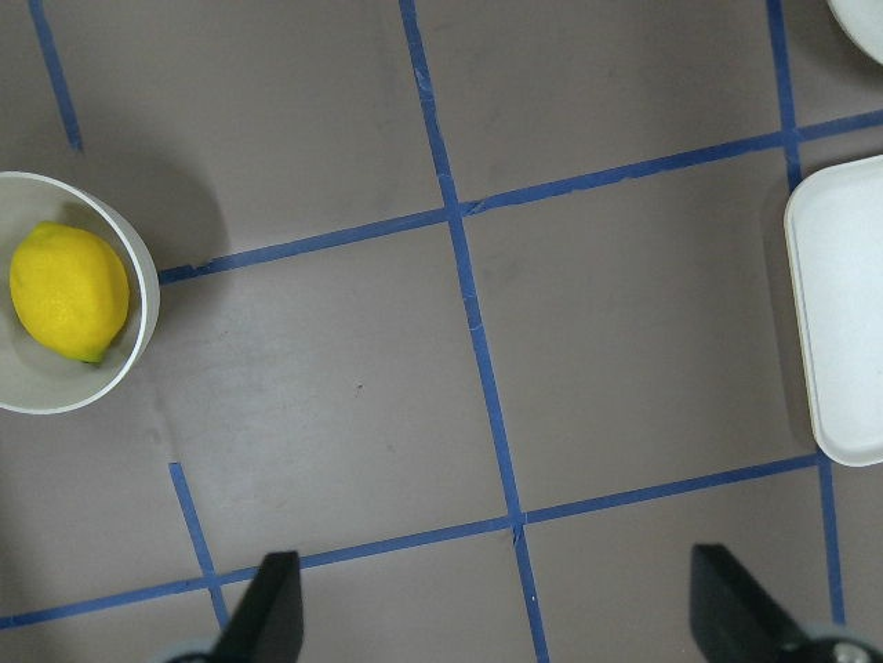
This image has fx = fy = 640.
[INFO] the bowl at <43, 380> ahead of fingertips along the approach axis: 10.7 inches
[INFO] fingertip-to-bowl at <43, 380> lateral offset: 11.1 inches to the left
